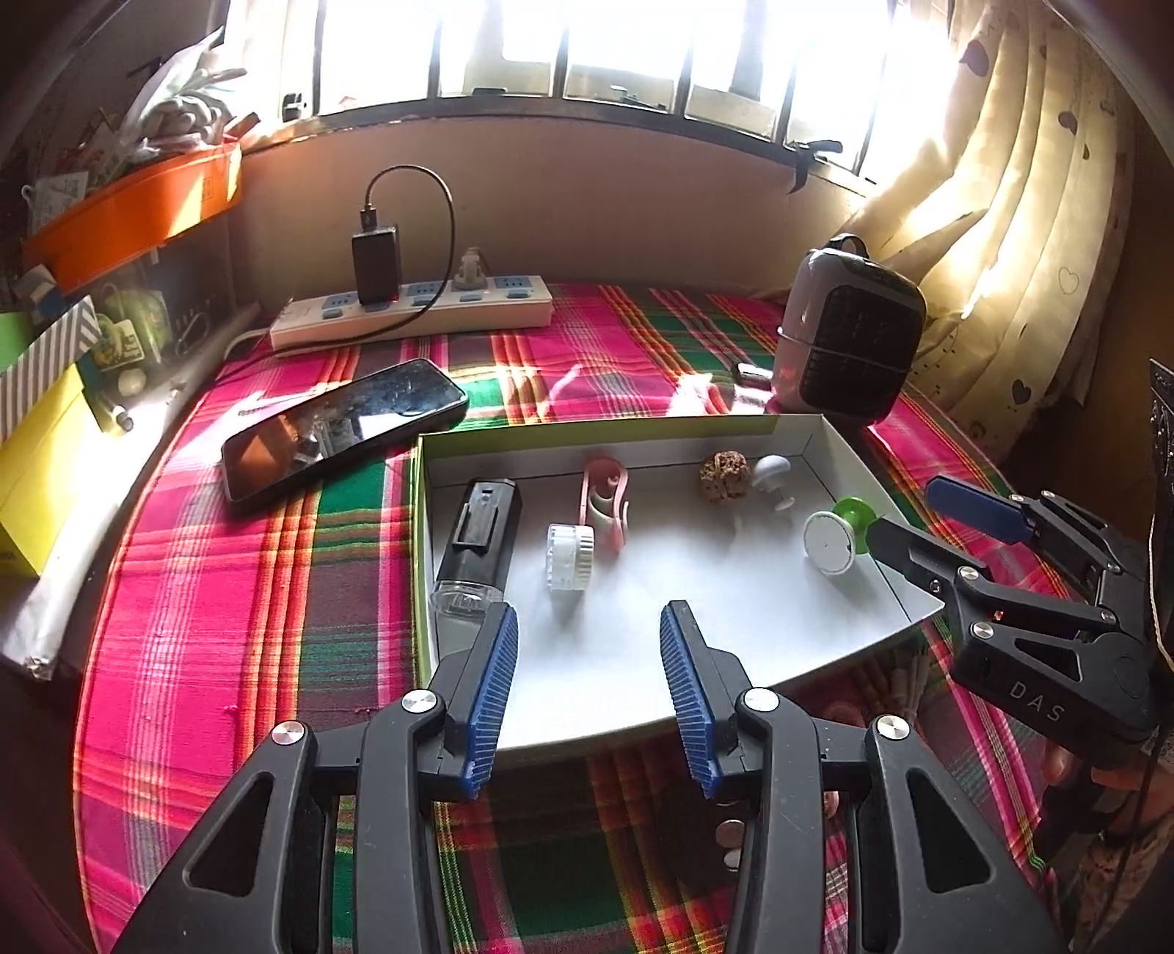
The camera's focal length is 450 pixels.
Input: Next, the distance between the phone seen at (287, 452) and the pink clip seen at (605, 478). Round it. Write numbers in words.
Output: eighteen centimetres
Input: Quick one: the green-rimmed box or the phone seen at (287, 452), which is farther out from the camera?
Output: the phone
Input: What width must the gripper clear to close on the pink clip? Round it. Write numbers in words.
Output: two centimetres
